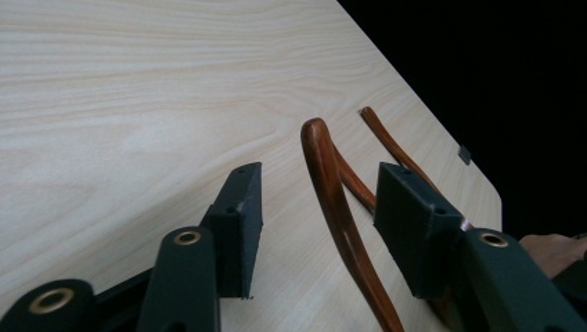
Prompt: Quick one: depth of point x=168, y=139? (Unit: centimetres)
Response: 14.8

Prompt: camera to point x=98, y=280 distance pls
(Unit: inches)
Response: 4.0

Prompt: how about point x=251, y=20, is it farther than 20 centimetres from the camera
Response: yes

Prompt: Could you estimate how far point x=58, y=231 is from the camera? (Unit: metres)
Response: 0.102

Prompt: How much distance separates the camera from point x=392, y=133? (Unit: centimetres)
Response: 32.1

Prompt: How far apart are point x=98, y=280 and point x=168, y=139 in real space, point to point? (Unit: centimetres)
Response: 7.0

